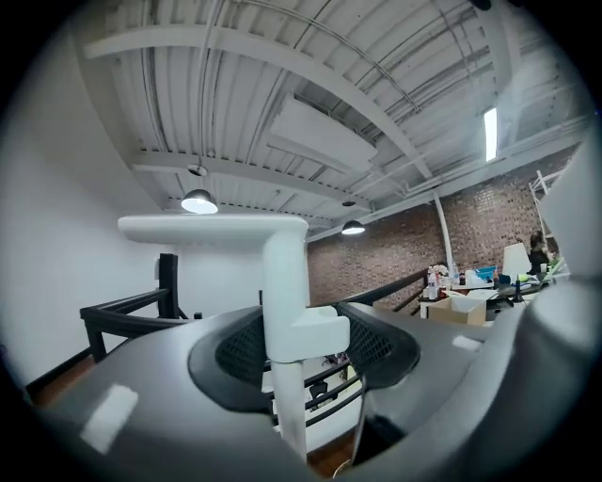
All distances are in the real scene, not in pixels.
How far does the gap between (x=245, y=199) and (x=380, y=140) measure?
3.392 m

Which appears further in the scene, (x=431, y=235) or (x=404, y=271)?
(x=404, y=271)

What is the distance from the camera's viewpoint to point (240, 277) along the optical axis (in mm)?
5082

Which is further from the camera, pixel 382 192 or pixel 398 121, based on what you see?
pixel 382 192

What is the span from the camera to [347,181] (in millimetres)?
3084

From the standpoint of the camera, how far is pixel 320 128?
1407 mm

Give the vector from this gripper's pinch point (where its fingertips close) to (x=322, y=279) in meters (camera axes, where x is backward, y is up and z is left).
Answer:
(-5.857, -1.875, -0.868)

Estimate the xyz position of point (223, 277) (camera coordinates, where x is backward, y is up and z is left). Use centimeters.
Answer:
(-474.1, -157.4, 290.9)

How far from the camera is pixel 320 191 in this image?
3.082 meters

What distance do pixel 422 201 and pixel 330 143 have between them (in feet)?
9.149

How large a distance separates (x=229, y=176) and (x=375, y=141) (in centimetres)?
252.3

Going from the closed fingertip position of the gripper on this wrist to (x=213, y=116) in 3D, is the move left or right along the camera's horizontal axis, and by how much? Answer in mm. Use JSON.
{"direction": "left", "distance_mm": 1165}

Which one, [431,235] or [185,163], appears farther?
[431,235]

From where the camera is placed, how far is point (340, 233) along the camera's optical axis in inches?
207.63

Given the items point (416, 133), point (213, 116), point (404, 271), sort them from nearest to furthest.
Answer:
point (213, 116), point (416, 133), point (404, 271)

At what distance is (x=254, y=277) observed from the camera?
5.370 meters

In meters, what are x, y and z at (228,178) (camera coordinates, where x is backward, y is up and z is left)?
(-2.227, 0.990, 1.295)

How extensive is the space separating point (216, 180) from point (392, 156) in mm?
3599

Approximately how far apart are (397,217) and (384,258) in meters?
1.188

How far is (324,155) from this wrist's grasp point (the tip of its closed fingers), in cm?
216.7

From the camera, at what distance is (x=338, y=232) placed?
17.666 ft

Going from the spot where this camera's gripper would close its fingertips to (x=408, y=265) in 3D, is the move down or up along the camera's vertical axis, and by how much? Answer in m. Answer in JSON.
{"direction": "down", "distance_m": 0.712}

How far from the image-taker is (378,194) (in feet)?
12.071

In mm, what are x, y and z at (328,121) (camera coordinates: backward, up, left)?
(-1317, 1256, -297)

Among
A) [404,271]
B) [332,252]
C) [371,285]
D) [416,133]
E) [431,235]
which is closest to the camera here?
[416,133]

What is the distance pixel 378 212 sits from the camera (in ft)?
12.402

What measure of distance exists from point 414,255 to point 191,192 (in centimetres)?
457.3
